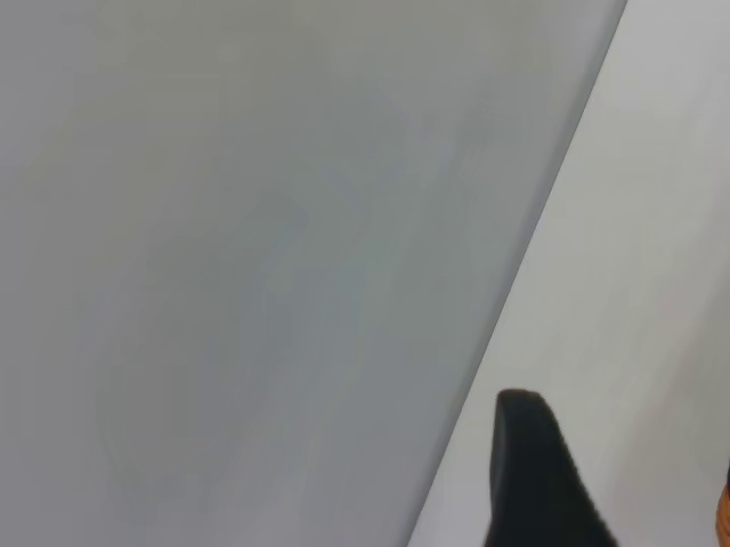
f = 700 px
pixel 249,454 or pixel 529,501 in front = pixel 529,501
viewer distance to pixel 9,248 = 51.2 centimetres
more distant of pixel 225,108 / pixel 338,340 = pixel 338,340
